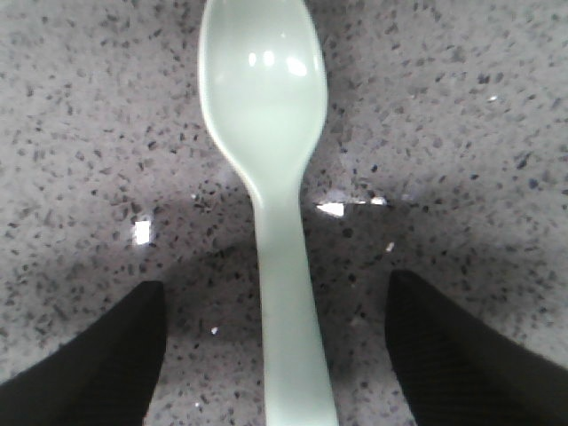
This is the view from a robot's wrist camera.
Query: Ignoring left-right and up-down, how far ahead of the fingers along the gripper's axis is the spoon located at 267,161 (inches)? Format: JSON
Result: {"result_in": 0.3}
